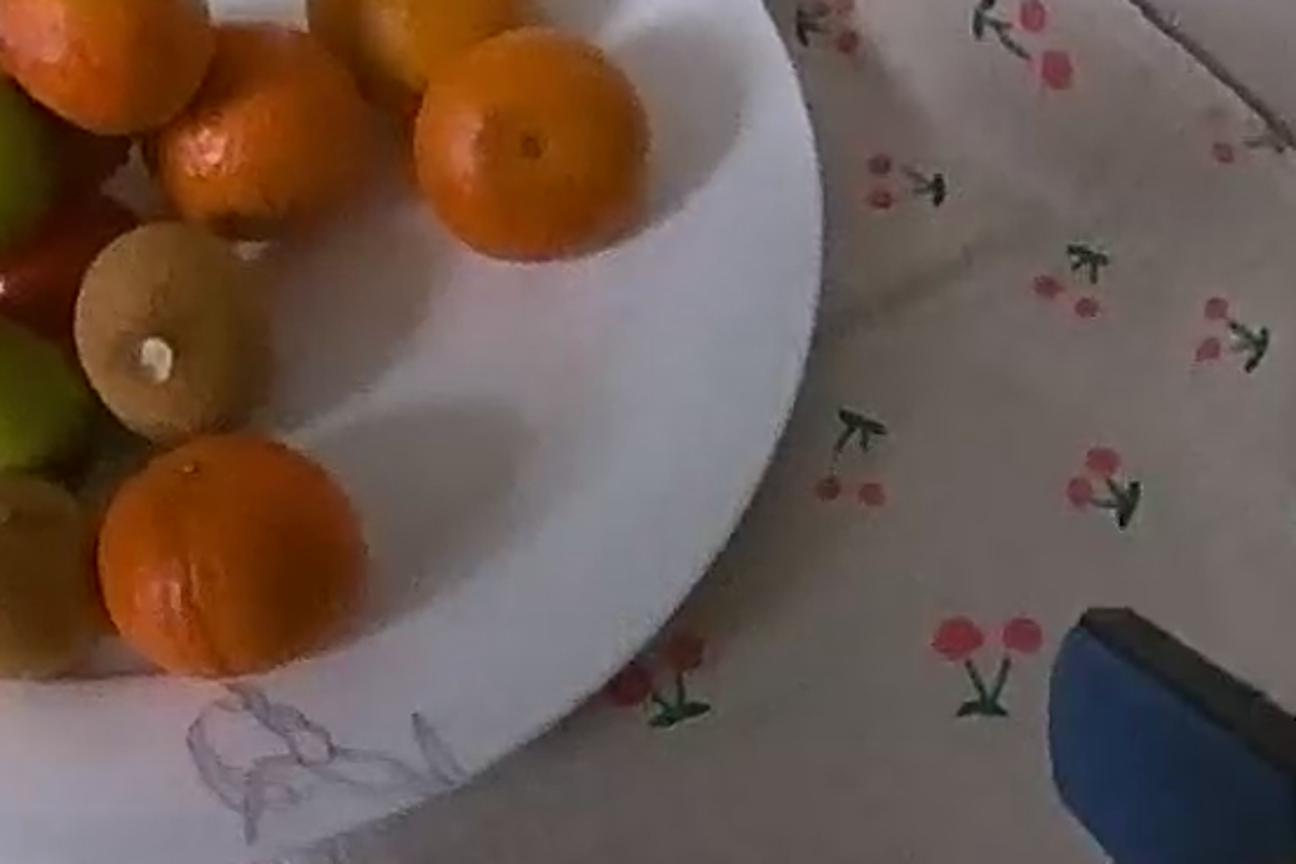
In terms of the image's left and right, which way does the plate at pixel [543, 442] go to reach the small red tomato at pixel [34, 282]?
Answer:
Left
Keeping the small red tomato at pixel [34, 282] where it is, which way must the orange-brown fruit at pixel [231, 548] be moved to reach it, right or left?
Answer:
Left
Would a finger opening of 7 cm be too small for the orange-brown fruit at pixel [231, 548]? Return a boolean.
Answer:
False
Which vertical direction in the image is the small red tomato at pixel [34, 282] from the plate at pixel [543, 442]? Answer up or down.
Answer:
Up
